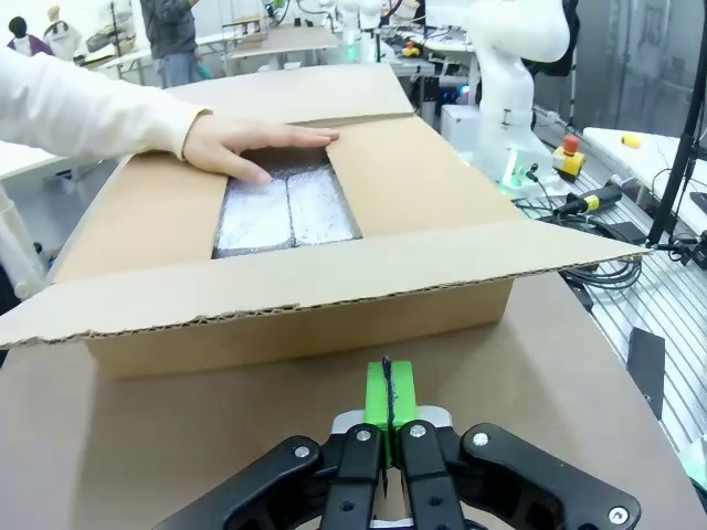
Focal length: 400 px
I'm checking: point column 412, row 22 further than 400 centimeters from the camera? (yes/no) No.
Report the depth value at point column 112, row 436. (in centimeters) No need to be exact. 25
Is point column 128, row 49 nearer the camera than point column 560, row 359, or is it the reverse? point column 560, row 359
